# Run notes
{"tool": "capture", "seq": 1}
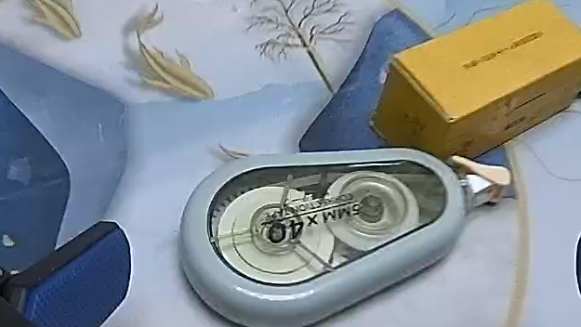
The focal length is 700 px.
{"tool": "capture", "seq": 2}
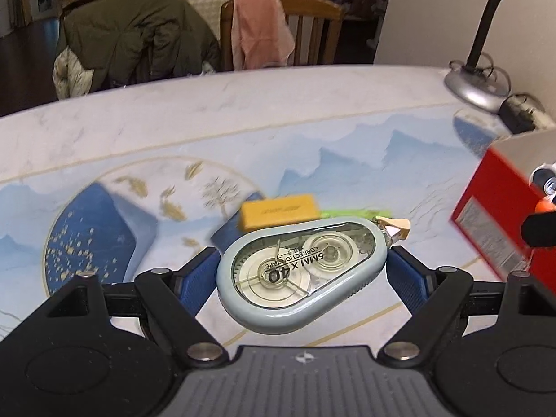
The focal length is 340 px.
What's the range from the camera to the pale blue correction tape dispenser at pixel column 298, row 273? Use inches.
It's about 5.4 inches away.
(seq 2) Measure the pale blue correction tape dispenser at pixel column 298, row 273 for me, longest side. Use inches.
Best guess, 2.8 inches.
